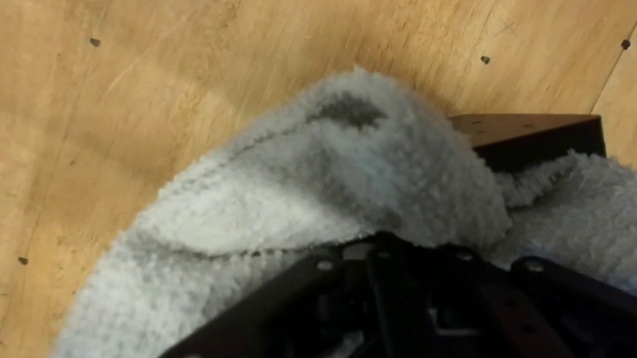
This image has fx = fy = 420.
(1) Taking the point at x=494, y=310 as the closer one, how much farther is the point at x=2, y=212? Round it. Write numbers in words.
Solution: Nineteen centimetres
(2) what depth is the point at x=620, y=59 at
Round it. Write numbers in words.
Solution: Twenty-six centimetres
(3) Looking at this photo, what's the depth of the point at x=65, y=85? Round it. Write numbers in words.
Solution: Twenty-seven centimetres
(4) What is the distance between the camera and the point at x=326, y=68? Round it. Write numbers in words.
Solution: Twenty-seven centimetres
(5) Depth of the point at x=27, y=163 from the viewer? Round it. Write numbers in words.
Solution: Twenty-eight centimetres
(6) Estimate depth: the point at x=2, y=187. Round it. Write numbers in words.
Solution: Twenty-eight centimetres
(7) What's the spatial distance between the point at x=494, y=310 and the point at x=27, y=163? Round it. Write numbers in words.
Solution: Thirty centimetres
